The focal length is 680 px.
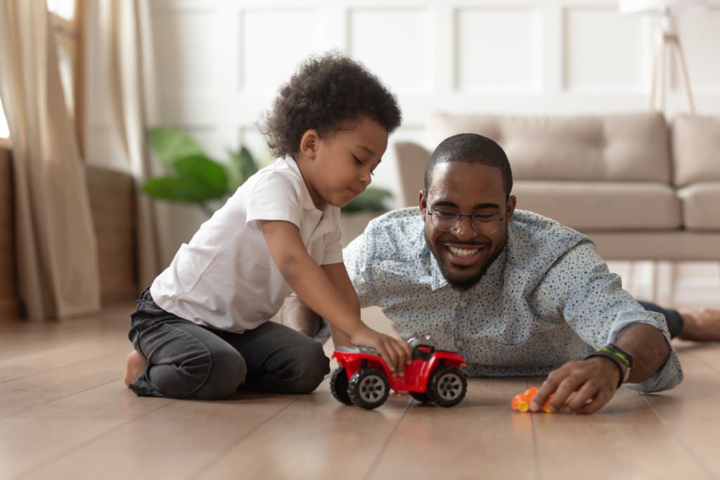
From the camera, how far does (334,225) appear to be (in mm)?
1563

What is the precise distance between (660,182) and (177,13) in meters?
3.34

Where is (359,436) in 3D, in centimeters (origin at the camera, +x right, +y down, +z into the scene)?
(0, 32, 110)

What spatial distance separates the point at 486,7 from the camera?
181 inches

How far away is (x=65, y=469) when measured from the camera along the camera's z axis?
0.92m

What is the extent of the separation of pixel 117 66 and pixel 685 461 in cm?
420

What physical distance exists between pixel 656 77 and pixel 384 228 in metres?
3.09

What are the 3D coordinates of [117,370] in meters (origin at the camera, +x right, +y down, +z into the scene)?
(-0.64, 0.34, 1.80)

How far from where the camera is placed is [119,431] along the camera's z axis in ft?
3.68

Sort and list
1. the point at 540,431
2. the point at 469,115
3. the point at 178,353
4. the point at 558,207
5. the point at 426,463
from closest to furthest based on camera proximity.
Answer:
the point at 426,463
the point at 540,431
the point at 178,353
the point at 558,207
the point at 469,115

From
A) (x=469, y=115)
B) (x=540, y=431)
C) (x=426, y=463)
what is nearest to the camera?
(x=426, y=463)

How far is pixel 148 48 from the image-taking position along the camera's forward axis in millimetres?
4516

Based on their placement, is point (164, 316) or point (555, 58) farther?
point (555, 58)

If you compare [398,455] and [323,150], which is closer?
[398,455]

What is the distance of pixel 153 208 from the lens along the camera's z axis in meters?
4.57

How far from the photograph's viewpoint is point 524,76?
15.0ft

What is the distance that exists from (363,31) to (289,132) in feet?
11.0

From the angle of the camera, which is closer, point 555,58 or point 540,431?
point 540,431

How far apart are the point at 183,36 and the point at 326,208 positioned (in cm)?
370

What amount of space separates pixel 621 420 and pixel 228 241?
0.85 m

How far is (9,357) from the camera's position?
202 cm

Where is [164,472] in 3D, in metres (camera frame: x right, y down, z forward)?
(-0.26, 0.31, 0.90)

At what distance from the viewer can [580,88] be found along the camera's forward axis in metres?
4.55
